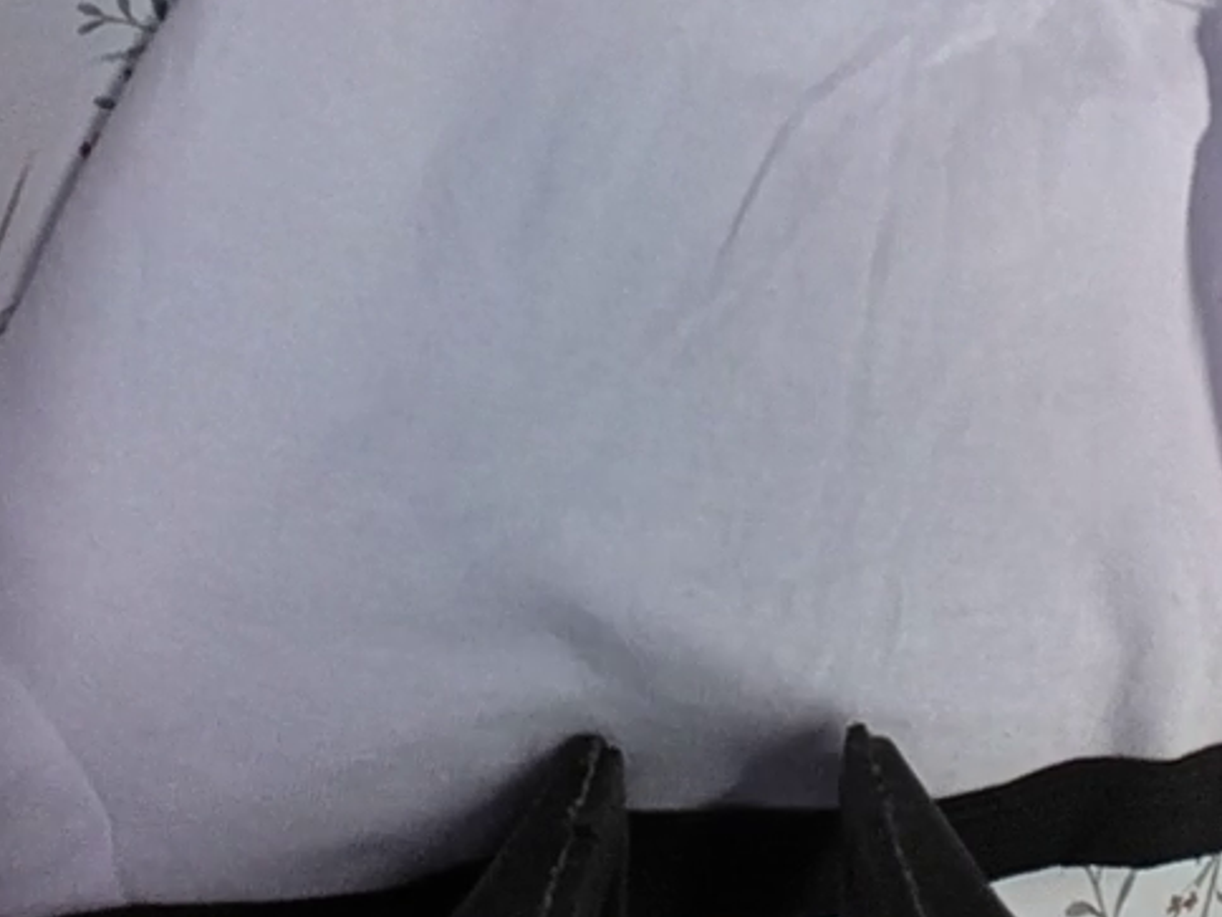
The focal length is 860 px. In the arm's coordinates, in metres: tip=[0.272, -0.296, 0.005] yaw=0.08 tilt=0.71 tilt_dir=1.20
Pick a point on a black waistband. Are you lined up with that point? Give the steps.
Black waistband: at (713, 872)
Spot straight below the gripper: (722, 764)
Error right in the image ≈ -0.001 m
Error up in the image ≈ -0.015 m
Image right, in the arm's axes = (cos(yaw), sin(yaw)) = (cos(0.08), sin(0.08)) = (0.997, 0.080)
Image up, in the arm's axes = (-sin(yaw), cos(yaw)) = (-0.080, 0.997)
Move = error right × image right + error up × image up = -0.001 × (0.997, 0.080) + (-0.015) × (-0.080, 0.997) = (0.000, -0.015) m
Goal = tip + move = (0.272, -0.296) + (0.000, -0.015) = (0.272, -0.311) m
Length of the move = √(0.000² + (-0.015)²) = 0.015 m
Lined up (within 0.02 m)? 0.015 < 0.02, so yes
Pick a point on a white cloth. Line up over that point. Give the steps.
White cloth: at (650, 286)
Spot straight below the gripper: (722, 764)
Error right in the image ≈ -0.009 m
Error up in the image ≈ 0.060 m
Image right, in the arm's axes = (cos(yaw), sin(yaw)) = (cos(0.08), sin(0.08)) = (0.997, 0.080)
Image up, in the arm's axes = (-sin(yaw), cos(yaw)) = (-0.080, 0.997)
Move = error right × image right + error up × image up = -0.009 × (0.997, 0.080) + 0.060 × (-0.080, 0.997) = (-0.014, 0.059) m
Goal = tip + move = (0.272, -0.296) + (-0.014, 0.059) = (0.258, -0.237) m
Length of the move = √((-0.014)² + 0.059²) = 0.061 m
Lined up before moving (within 0.02 m)? 0.061 ≥ 0.02, so no
